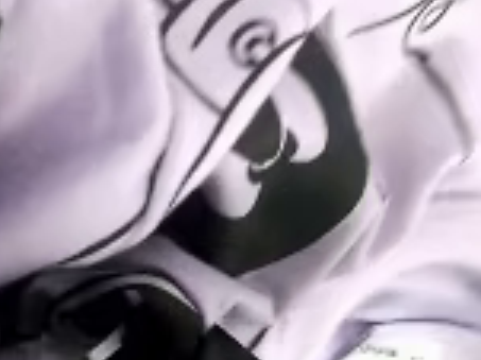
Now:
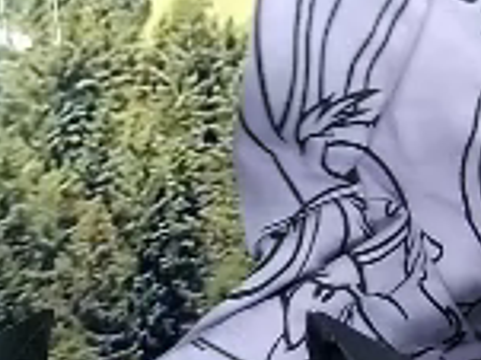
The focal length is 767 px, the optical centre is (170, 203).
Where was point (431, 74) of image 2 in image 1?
out of view
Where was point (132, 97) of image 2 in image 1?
out of view
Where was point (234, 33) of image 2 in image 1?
out of view
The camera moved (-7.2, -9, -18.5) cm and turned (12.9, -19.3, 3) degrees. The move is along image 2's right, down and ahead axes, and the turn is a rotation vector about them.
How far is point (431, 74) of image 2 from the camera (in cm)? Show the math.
Same point in image 1: out of view, so can't triangulate
Estimated depth ~ 29.7 cm
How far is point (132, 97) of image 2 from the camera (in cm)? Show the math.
Same point in image 1: out of view, so can't triangulate
Estimated depth ~ 28.2 cm
